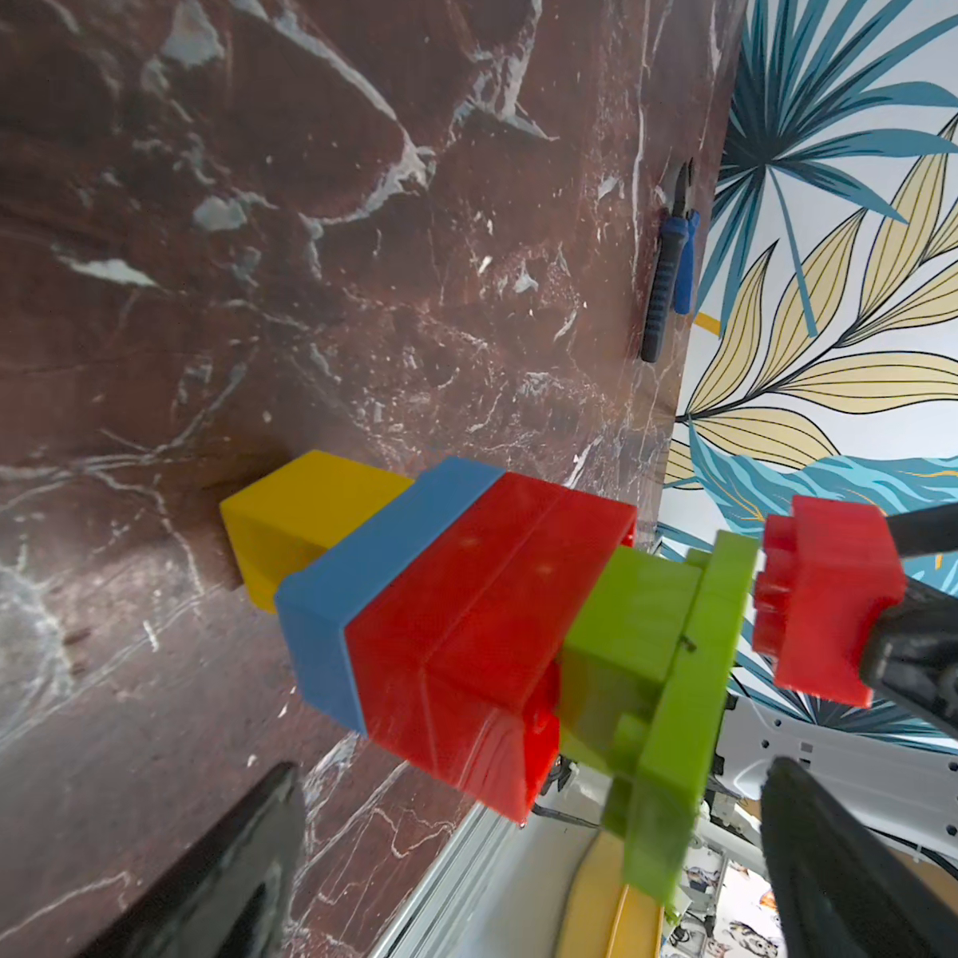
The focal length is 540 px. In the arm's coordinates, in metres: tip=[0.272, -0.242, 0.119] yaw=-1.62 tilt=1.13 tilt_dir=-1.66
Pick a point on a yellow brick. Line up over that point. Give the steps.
Yellow brick: pixel (314, 500)
Spot straight below the gripper: (433, 733)
Offset right in the image: about 0.030 m (as if seen from straight overhead; perspective puts the point's pixel left of the landing spot)
Offset up in the image: about 0.019 m
Image right, in the arm's axes = (cos(yaw), sin(yaw)) = (cos(-1.62), sin(-1.62)) = (-0.049, -0.999)
Image up, in the arm's axes = (-sin(yaw), cos(yaw)) = (0.999, -0.049)
Move = offset right * image right + offset up * image up = 0.030 * (-0.049, -0.999) + 0.019 * (0.999, -0.049) = (0.018, -0.031) m
Goal = tip + move = (0.272, -0.242) + (0.018, -0.031) = (0.290, -0.273) m
Distance to move = sqrt(0.018^2 + (-0.031)^2) = 0.036 m
Lined up to begin with (within 0.02 m)? 0.036 >= 0.02, so no
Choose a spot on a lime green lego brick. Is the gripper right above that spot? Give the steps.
Lime green lego brick: pixel (617, 650)
Spot straight below the gripper: (433, 733)
Offset right in the image: about 0.016 m
Offset up in the image: about 0.019 m
Image right, in the arm's axes = (cos(yaw), sin(yaw)) = (cos(-1.62), sin(-1.62)) = (-0.049, -0.999)
Image up, in the arm's axes = (-sin(yaw), cos(yaw)) = (0.999, -0.049)
Move = offset right * image right + offset up * image up = 0.016 * (-0.049, -0.999) + 0.019 * (0.999, -0.049) = (0.018, -0.017) m
Goal = tip + move = (0.272, -0.242) + (0.018, -0.017) = (0.290, -0.259) m
Distance to move = sqrt(0.018^2 + (-0.017)^2) = 0.025 m
Lined up (within 0.02 m)? 0.025 >= 0.02, so no
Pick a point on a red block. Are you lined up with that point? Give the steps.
Red block: pixel (830, 580)
Spot straight below the gripper: (433, 733)
Offset right in the image: about 0.049 m
Offset up in the image: about 0.020 m
Image right, in the arm's axes = (cos(yaw), sin(yaw)) = (cos(-1.62), sin(-1.62)) = (-0.049, -0.999)
Image up, in the arm's axes = (-sin(yaw), cos(yaw)) = (0.999, -0.049)
Move = offset right * image right + offset up * image up = 0.049 * (-0.049, -0.999) + 0.020 * (0.999, -0.049) = (0.018, -0.050) m
Goal = tip + move = (0.272, -0.242) + (0.018, -0.050) = (0.290, -0.292) m
Distance to move = sqrt(0.018^2 + (-0.050)^2) = 0.053 m
Lined up (within 0.02 m)? 0.053 >= 0.02, so no
